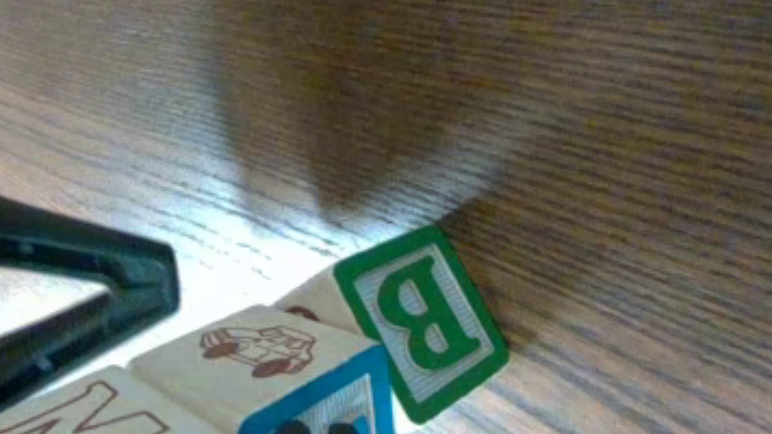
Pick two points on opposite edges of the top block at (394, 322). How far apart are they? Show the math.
Real size ≈ 3.0 cm
Endpoints: (351, 257), (450, 405)
Size in the image = √((450 − 351)² + (405 − 257)²) = 178 px
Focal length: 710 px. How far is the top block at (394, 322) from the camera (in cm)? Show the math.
Depth = focal length × real size / size in the image = 710 × 3.0 / 178 = 12.0 cm
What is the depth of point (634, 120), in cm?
10.4
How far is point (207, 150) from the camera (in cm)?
18.7
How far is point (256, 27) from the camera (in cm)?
16.1
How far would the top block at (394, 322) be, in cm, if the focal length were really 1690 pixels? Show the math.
Depth = focal length × real size / size in the image = 1690 × 3.0 / 178 = 28.5 cm
